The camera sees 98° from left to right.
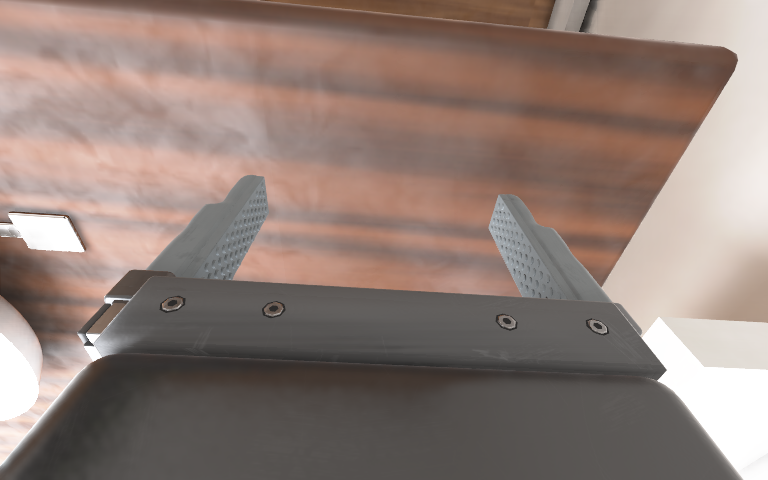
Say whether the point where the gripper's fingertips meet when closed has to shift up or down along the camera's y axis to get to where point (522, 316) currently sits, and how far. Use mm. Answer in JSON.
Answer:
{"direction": "down", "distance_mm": 35}

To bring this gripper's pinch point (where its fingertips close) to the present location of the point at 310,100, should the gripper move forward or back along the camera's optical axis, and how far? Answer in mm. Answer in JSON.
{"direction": "forward", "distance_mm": 55}

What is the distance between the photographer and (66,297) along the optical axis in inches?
12.50

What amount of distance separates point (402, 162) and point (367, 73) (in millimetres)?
63

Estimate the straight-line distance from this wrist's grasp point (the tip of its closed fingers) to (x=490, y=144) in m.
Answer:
0.116

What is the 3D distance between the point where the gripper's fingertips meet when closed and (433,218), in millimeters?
114

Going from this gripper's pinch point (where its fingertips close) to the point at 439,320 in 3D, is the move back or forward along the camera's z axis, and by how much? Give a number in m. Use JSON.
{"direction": "back", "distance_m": 0.091}

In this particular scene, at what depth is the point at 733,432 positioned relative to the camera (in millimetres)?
311

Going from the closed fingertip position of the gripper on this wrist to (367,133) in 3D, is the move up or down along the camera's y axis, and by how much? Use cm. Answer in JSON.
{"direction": "up", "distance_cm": 5.6}

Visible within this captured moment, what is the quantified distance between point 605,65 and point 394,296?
223mm

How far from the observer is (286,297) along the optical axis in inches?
2.90

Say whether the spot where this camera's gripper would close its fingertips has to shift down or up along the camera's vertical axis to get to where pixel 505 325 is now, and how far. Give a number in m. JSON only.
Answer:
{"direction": "down", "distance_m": 0.036}

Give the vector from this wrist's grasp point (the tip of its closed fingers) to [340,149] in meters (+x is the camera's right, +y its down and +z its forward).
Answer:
(-0.030, -0.046, 0.074)

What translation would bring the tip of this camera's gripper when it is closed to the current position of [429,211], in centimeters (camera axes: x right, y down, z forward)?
(3.7, -0.5, 10.3)

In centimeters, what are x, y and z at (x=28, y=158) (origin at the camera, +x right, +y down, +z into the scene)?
(-25.5, -5.8, 23.9)

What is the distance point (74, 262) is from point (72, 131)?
129 mm

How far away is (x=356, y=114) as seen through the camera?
0.223 m

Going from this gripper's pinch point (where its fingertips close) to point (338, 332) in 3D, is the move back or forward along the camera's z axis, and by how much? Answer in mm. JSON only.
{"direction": "back", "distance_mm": 96}

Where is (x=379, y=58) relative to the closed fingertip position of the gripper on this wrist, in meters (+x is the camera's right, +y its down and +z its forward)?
(-0.002, -0.093, 0.041)

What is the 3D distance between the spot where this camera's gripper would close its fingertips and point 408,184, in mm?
95
